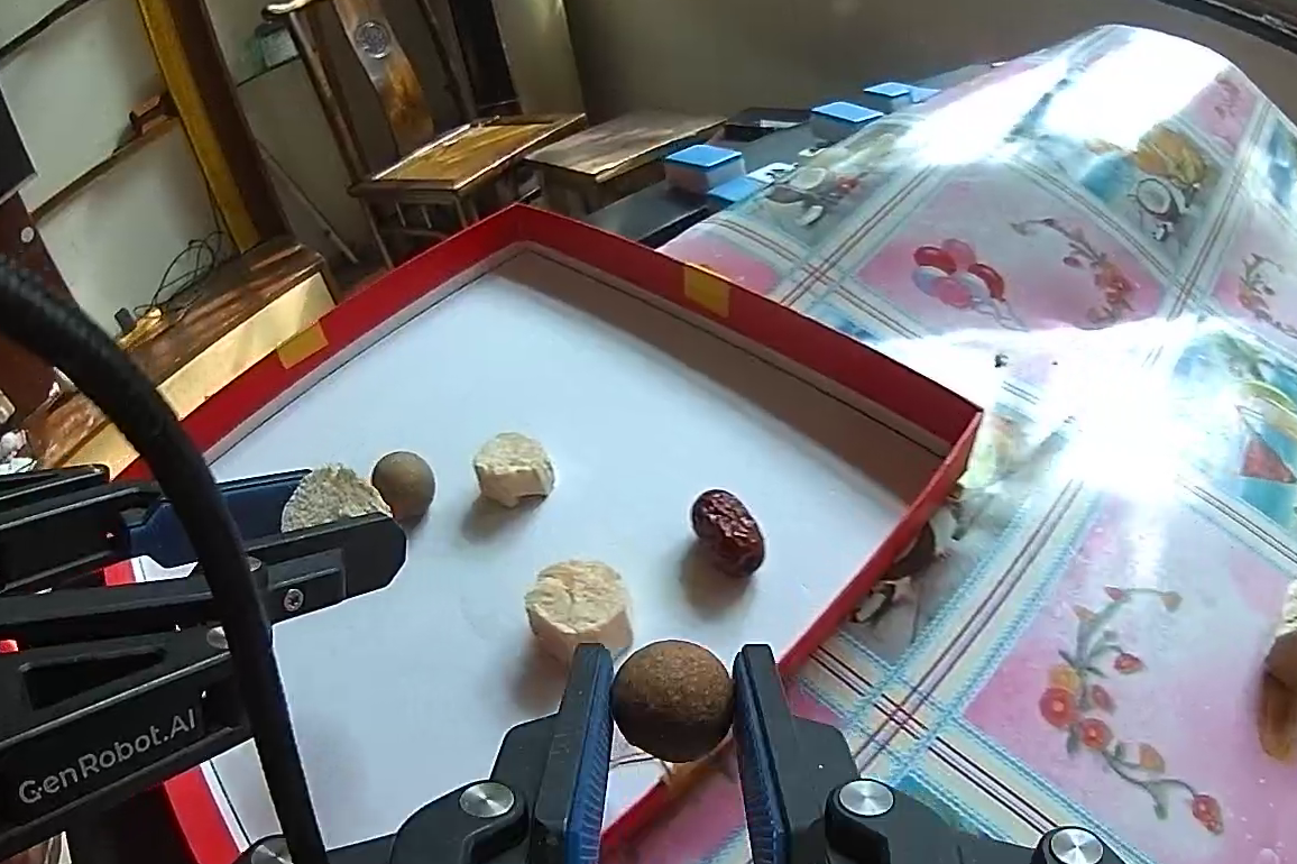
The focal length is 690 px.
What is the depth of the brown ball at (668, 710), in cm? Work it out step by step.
Real span ≈ 2.1 cm
Edge pixels: (647, 753), (701, 646)
Apparent span = √((701 − 647)² + (753 − 646)²) = 120 px
Distance from the camera = focal length × real span ÷ apparent span = 690 × 2.1 ÷ 120 = 12.1 cm
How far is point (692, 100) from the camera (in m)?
1.612
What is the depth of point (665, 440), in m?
0.251
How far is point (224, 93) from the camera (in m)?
1.315
